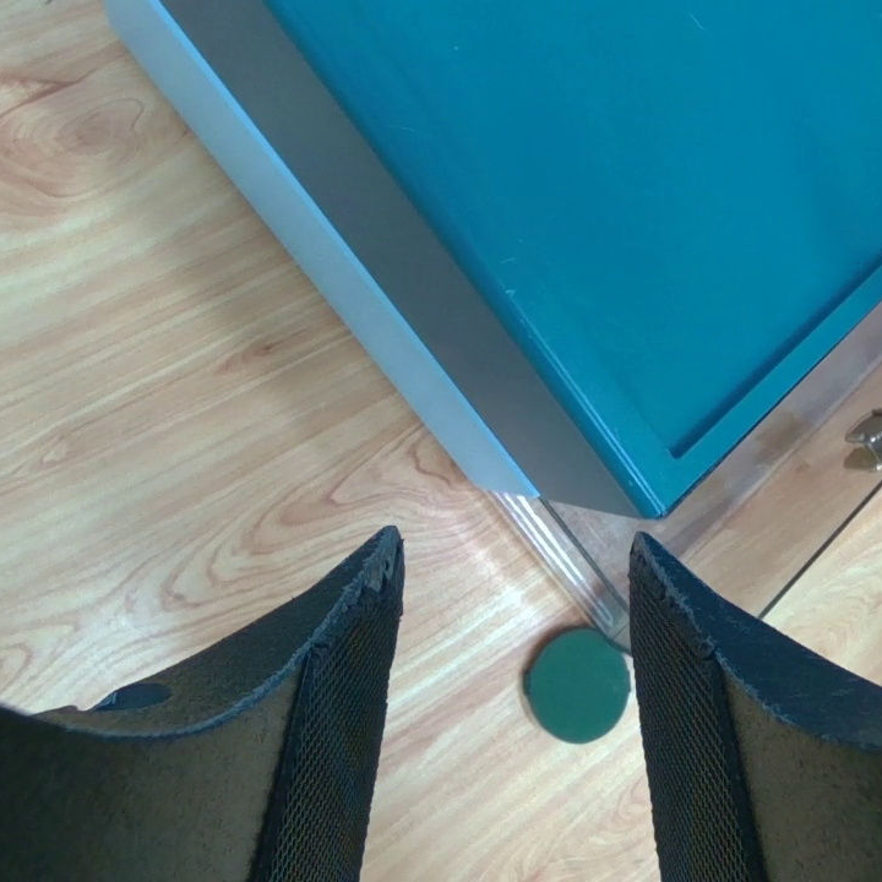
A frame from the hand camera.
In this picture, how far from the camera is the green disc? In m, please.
0.372 meters

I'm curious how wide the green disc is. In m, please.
0.050 meters

